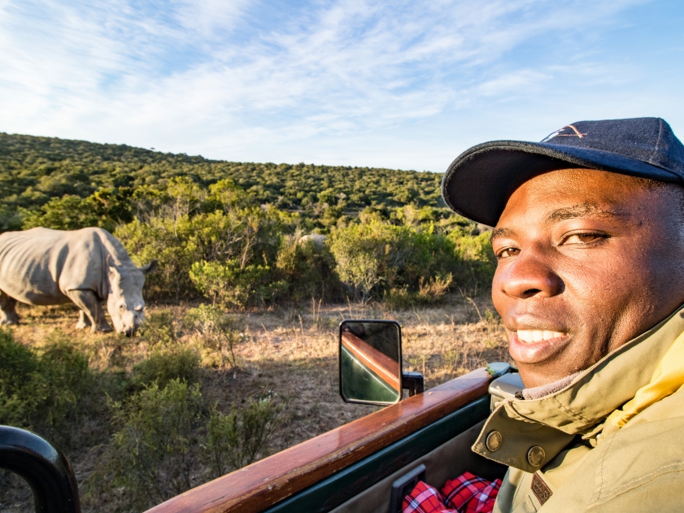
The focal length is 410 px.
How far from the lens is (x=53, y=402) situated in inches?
166

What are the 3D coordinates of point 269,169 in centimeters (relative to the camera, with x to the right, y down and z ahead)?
(-1002, -1210, 5712)

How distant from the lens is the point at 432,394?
72.4 inches

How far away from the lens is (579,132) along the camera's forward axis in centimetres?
120

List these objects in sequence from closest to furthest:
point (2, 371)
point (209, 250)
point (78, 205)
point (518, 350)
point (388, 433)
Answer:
1. point (518, 350)
2. point (388, 433)
3. point (2, 371)
4. point (209, 250)
5. point (78, 205)

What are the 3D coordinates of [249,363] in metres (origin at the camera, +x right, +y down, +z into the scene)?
(-1.34, 1.54, 5.95)

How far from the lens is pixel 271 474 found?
119cm

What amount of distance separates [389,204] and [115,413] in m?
32.1

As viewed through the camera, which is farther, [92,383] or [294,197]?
[294,197]

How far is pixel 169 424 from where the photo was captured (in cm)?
359

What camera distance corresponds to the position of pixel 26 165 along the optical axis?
36926mm

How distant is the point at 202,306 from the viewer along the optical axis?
6677 mm

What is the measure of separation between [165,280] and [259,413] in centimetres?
659

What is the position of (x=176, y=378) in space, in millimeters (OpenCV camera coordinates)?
(-1902, 1408, 4767)

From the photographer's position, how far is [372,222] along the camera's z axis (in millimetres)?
11243

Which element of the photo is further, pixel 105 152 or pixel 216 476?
pixel 105 152

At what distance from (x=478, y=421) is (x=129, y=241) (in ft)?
32.5

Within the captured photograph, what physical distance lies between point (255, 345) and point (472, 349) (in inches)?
135

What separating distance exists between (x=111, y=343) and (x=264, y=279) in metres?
3.54

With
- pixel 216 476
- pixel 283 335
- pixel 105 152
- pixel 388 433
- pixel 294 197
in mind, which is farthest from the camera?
pixel 105 152

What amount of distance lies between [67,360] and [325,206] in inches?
991

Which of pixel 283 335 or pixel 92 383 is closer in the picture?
pixel 92 383

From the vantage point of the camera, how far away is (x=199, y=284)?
8618 mm
